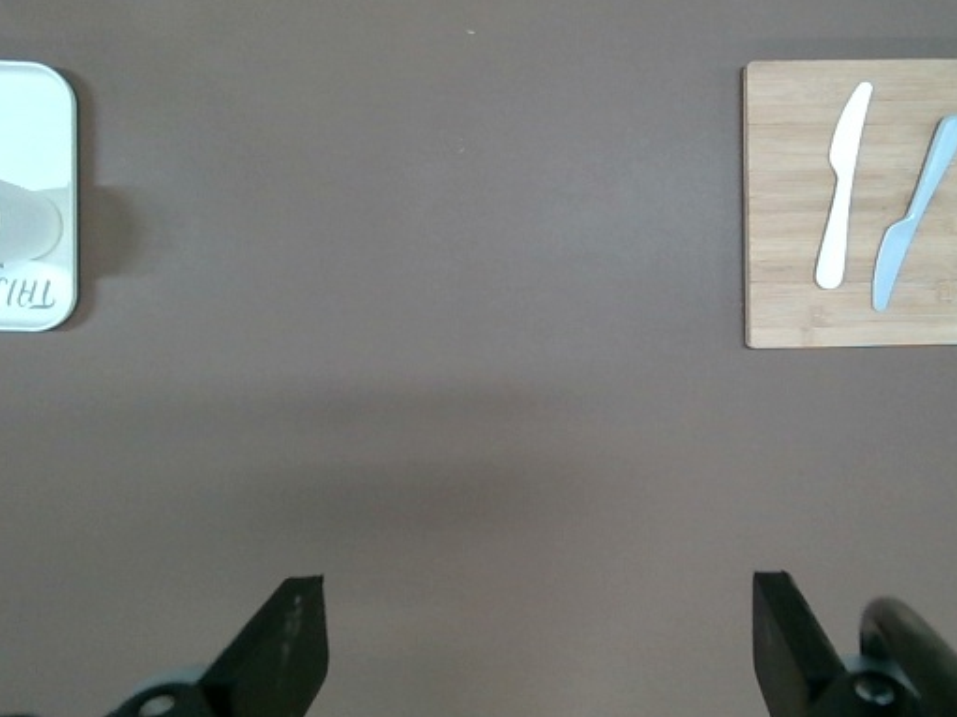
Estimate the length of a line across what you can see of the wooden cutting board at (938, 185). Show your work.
Real span: about 23.7 cm
Endpoints: (938, 59), (940, 342)
Span in the image = sqrt((940 - 938)^2 + (342 - 59)^2) = 283 px
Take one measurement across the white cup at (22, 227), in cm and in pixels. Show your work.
Real span: about 5.9 cm
Endpoints: (22, 188), (22, 261)
Span in the image = 261 - 188 = 73 px
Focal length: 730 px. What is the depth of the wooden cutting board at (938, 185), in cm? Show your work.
Depth = focal length * real span / span in the image = 730 * 23.7 / 283 = 61.1 cm
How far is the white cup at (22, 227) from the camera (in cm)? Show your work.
Depth = focal length * real span / span in the image = 730 * 5.9 / 73 = 59.0 cm
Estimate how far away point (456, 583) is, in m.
0.626
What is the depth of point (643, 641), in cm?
63.3
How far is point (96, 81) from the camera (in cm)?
59.7
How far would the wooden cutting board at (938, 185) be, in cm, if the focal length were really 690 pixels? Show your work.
Depth = focal length * real span / span in the image = 690 * 23.7 / 283 = 57.8 cm
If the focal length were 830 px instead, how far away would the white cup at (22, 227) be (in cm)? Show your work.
Depth = focal length * real span / span in the image = 830 * 5.9 / 73 = 67.1 cm
